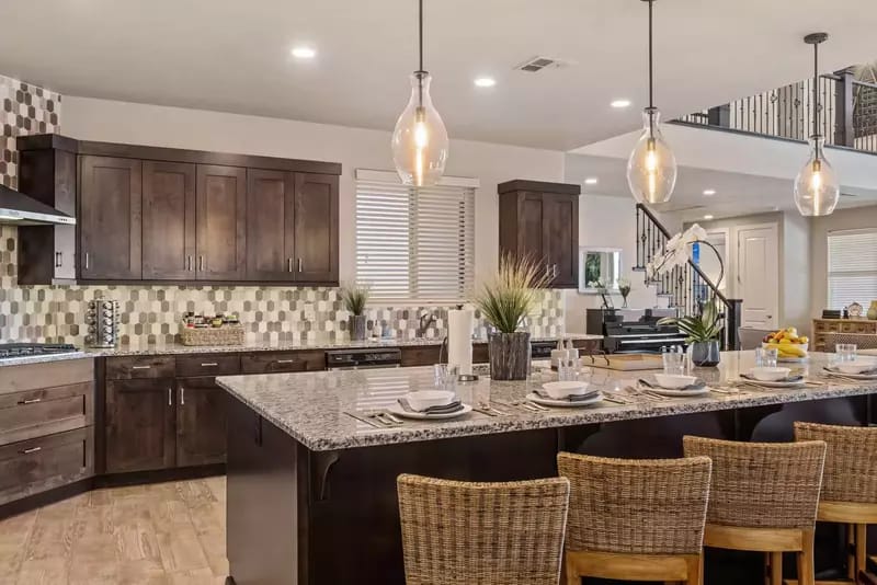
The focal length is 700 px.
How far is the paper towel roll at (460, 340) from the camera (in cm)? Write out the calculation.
Edge pixels: (463, 306), (463, 374)
Physical size ~ 30.8 cm
Size in pixels = 374 - 306 = 68 px
Depth = focal length * physical size / size in pixels = 700 * 30.8 / 68 = 317.1 cm
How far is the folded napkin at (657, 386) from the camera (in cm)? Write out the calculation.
Edge pixels: (640, 384), (705, 384)
Physical size ~ 26.8 cm
Size in pixels = 705 - 640 = 65 px
Depth = focal length * physical size / size in pixels = 700 * 26.8 / 65 = 288.6 cm
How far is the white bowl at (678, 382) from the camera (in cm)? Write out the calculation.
Edge pixels: (654, 378), (696, 380)
Physical size ~ 17.2 cm
Size in pixels = sqrt((696 - 654)**2 + (380 - 378)**2) = 42 px
Depth = focal length * physical size / size in pixels = 700 * 17.2 / 42 = 286.7 cm
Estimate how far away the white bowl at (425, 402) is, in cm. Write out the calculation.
Edge pixels: (406, 401), (455, 394)
Physical size ~ 16.5 cm
Size in pixels = sqrt((455 - 406)**2 + (401 - 394)**2) = 49 px
Depth = focal length * physical size / size in pixels = 700 * 16.5 / 49 = 235.7 cm
